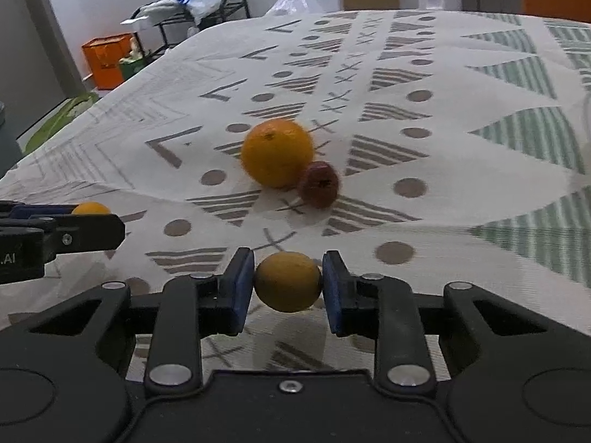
**Question:** I'm wondering whether the dark fruit @ (319, 181) is less wide than 4.9 cm. Write 1 for yes and 0 for no.
**Answer:** 1

**Question:** Please report the distance between the lens and the dark fruit @ (319, 181). In cm, please.
**Answer:** 21.2 cm or so.

**Question:** Give me the depth of the orange @ (277, 154). In cm, please.
**Answer:** Depth: 22.4 cm.

**Question:** What is the Euclidean distance between the orange @ (277, 154) and the dark fruit @ (319, 181) in cm?
**Answer:** Around 2.9 cm.

